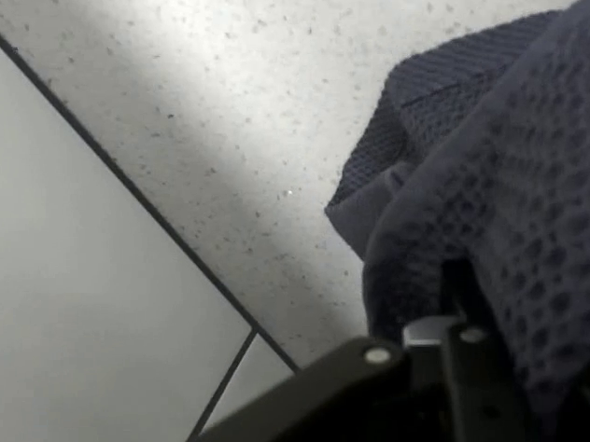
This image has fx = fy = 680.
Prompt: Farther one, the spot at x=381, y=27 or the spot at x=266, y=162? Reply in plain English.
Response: The spot at x=266, y=162, I'd say.

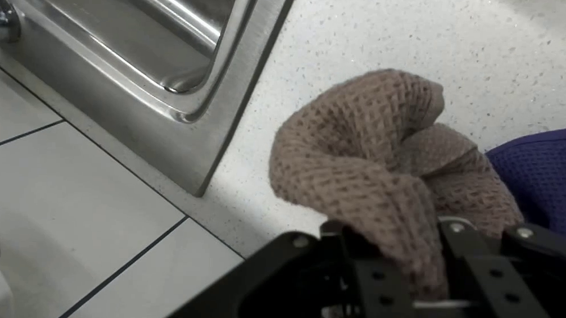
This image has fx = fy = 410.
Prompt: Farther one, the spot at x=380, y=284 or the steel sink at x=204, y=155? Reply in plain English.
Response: The steel sink at x=204, y=155, I'd say.

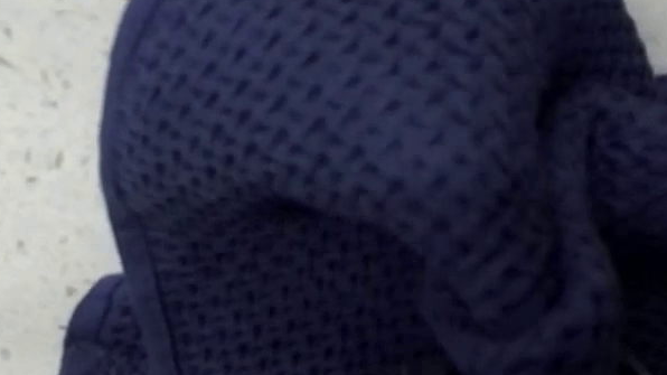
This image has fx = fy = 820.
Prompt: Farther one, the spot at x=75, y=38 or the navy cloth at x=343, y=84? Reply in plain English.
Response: The spot at x=75, y=38, I'd say.

